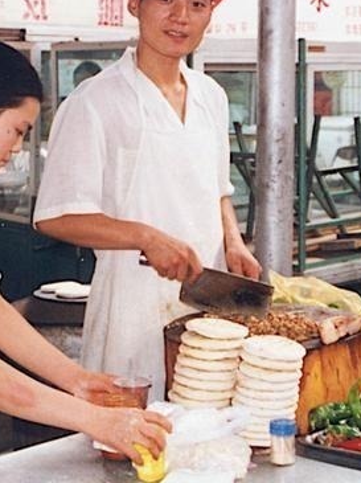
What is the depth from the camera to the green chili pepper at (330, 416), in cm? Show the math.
Opposite edges: (309, 422), (350, 408)
Physical size across the line of sight ~ 11.0 cm
Size in pixels = sqrt((350 - 309)**2 + (422 - 408)**2) = 43 px
Focal length ~ 1050 px
Distance from the camera = focal length * physical size / size in pixels = 1050 * 11.0 / 43 = 268.6 cm
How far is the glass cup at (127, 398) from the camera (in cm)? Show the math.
Opposite edges: (140, 377), (104, 456)
Physical size across the line of sight ~ 19.7 cm
Size in pixels = sqrt((140 - 104)**2 + (456 - 377)**2) = 87 px
Distance from the camera = focal length * physical size / size in pixels = 1050 * 19.7 / 87 = 237.8 cm
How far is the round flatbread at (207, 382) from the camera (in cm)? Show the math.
Opposite edges: (172, 379), (235, 382)
Physical size across the line of sight ~ 15.5 cm
Size in pixels = sqrt((235 - 172)**2 + (382 - 379)**2) = 63 px
Distance from the camera = focal length * physical size / size in pixels = 1050 * 15.5 / 63 = 258.3 cm
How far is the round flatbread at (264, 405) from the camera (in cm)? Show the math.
Opposite edges: (231, 404), (297, 405)
Physical size across the line of sight ~ 15.9 cm
Size in pixels = sqrt((297 - 231)**2 + (405 - 404)**2) = 66 px
Distance from the camera = focal length * physical size / size in pixels = 1050 * 15.9 / 66 = 253.0 cm
